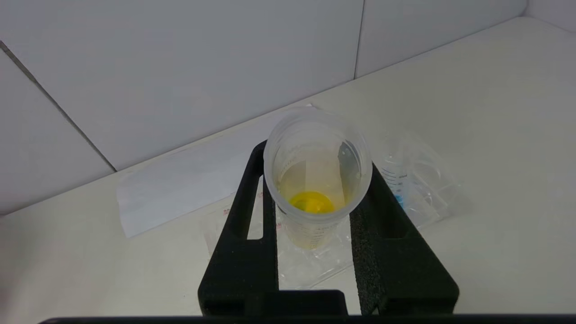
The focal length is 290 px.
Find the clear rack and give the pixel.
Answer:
[418,184]

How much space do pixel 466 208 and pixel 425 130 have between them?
0.416 ft

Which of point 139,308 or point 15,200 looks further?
point 15,200

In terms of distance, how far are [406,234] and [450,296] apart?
1.8 cm

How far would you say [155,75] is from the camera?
0.34 metres

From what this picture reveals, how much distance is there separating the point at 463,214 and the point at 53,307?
0.46 meters

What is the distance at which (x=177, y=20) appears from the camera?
0.31 meters

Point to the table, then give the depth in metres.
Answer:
(495, 112), 0.424 metres

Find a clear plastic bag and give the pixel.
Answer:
(310,260)

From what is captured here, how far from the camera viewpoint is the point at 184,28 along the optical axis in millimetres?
320

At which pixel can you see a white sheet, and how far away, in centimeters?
[180, 184], 38.3 centimeters

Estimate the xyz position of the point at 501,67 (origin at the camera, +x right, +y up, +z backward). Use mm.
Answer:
(367, 156, -487)

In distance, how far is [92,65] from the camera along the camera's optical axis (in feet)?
1.00

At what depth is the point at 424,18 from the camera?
1.546ft

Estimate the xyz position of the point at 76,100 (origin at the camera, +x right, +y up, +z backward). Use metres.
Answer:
(-0.234, 0.067, -0.322)

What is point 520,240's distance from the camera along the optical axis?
307 millimetres

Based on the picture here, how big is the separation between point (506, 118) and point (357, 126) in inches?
8.45

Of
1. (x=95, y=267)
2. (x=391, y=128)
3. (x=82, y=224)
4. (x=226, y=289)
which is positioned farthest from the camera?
(x=391, y=128)

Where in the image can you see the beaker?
(318, 179)

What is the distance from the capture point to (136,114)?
1.203ft

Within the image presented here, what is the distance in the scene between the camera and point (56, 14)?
0.26 metres

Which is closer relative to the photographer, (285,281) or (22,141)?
(285,281)
